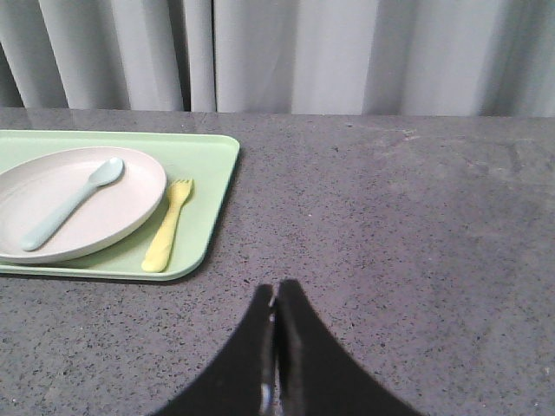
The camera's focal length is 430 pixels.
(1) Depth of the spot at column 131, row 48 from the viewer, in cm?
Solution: 64.5 centimeters.
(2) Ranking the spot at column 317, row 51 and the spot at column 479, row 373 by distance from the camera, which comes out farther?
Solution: The spot at column 317, row 51.
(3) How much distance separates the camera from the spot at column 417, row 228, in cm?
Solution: 43.3 centimeters.
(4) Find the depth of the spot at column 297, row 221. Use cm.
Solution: 44.7 centimeters.
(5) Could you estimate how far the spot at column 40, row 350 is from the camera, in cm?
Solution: 32.7 centimeters.
